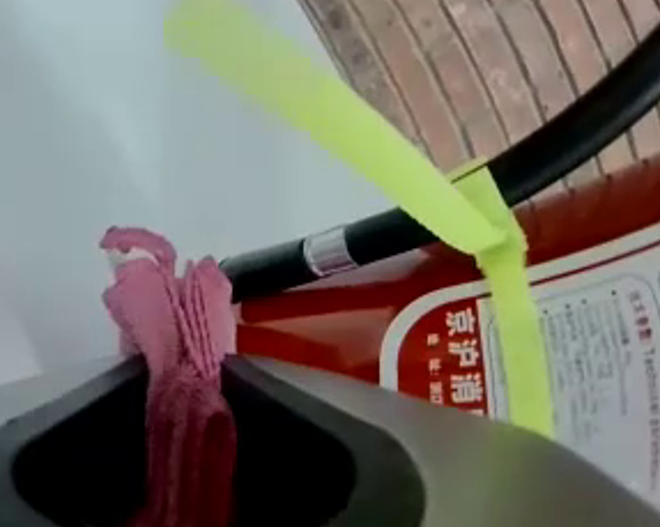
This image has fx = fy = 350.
Point to a bunched pink cloth, then give the depth in mm. (Use "absent" if it's out of view.)
(157, 295), 98 mm
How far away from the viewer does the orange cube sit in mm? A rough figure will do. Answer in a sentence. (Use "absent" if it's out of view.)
absent
